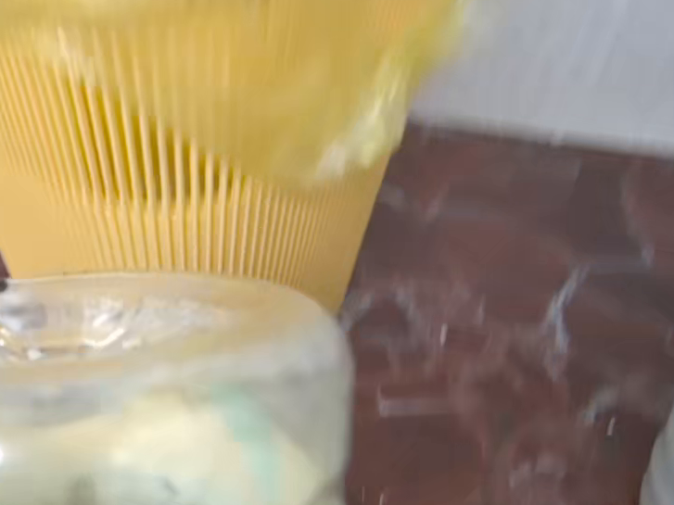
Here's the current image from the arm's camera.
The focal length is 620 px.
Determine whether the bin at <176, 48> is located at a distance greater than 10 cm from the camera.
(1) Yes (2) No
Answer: (1)
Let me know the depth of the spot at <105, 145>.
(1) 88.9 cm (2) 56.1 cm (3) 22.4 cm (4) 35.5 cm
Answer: (3)
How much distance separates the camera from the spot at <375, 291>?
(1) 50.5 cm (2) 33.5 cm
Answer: (1)
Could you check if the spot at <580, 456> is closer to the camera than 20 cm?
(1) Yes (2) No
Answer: (2)
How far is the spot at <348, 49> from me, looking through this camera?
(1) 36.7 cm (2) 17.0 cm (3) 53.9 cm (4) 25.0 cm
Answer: (4)
